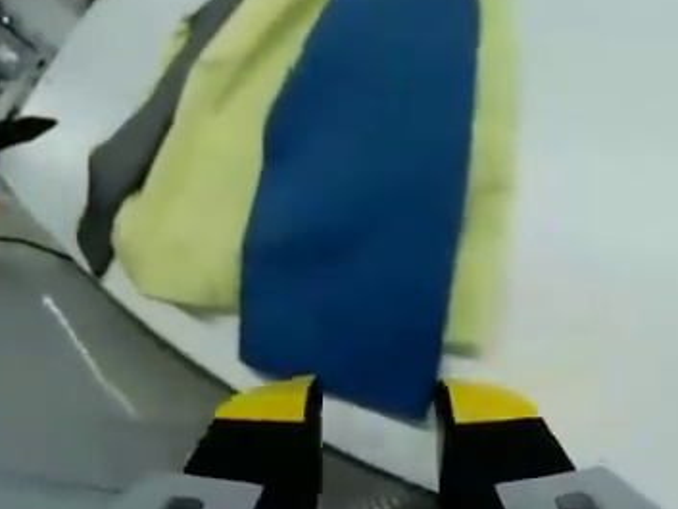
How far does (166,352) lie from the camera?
229mm

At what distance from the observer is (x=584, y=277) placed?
0.356 ft

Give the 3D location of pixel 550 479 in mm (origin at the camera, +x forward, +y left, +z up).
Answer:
(63, -39, -45)

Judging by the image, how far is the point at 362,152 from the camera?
0.159 meters

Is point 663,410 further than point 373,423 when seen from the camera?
No

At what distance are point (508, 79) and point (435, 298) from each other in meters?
0.092

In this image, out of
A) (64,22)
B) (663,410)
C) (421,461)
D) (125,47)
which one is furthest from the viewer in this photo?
(64,22)

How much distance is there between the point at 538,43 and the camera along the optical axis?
140 millimetres

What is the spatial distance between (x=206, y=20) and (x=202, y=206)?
21.5 centimetres

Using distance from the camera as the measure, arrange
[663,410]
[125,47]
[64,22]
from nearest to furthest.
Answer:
[663,410] → [125,47] → [64,22]

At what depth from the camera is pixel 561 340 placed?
0.351ft

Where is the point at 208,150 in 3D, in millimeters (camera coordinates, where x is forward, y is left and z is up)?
(233, 80, 61)

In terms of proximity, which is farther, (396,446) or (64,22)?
(64,22)

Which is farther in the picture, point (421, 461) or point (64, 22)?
point (64, 22)

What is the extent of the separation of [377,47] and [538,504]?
0.184 metres

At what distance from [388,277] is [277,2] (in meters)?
0.231

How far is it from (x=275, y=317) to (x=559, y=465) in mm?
119

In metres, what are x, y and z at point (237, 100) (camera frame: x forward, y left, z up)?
(0.237, 0.065, 0.094)

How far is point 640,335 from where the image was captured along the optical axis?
94 mm

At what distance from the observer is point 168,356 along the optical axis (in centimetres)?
22.6

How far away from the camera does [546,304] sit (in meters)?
0.113

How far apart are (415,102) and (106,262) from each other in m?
0.246

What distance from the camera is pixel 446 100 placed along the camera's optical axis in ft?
0.491
